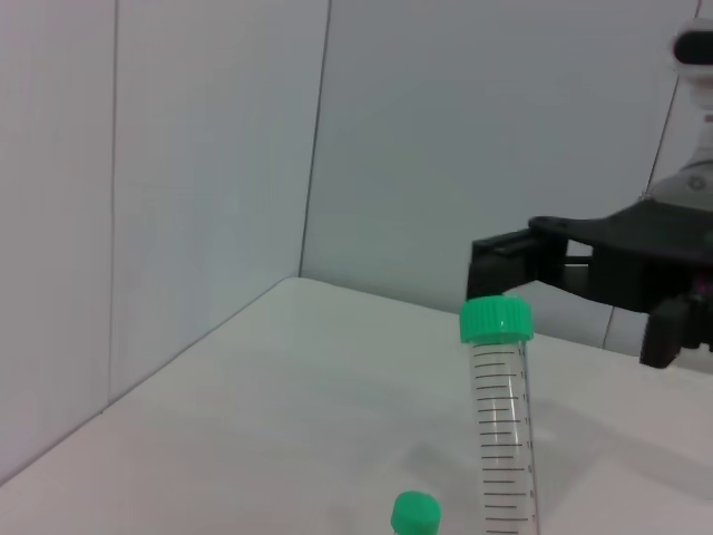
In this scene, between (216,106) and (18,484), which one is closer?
(18,484)

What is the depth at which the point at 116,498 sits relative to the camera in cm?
44.3

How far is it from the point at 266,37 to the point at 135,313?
0.278 metres

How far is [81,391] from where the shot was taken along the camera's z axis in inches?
19.69

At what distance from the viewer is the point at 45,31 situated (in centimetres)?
37.5

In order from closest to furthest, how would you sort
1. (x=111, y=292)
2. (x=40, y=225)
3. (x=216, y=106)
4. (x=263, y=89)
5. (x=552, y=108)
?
(x=40, y=225) → (x=111, y=292) → (x=216, y=106) → (x=263, y=89) → (x=552, y=108)

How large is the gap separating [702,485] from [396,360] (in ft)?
0.933

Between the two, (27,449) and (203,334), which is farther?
(203,334)

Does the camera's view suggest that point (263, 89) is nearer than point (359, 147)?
Yes

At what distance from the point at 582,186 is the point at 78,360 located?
536 mm

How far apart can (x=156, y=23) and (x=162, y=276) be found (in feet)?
0.652

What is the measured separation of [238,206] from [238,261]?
6.3 cm

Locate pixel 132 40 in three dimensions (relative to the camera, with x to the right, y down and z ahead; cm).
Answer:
(-14.1, -15.0, 44.7)

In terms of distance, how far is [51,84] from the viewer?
0.391 meters

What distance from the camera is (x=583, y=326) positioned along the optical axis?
80.1cm

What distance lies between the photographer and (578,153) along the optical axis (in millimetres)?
733

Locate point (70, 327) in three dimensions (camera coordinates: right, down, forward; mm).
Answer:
(-190, 39, 468)

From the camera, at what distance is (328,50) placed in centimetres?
77.6

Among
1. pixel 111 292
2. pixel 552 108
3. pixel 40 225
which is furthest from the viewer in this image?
pixel 552 108

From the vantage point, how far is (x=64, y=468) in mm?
463

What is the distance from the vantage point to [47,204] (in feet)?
1.356

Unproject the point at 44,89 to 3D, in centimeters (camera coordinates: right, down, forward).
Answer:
(-17.2, -10.2, 38.6)

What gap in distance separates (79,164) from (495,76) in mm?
467
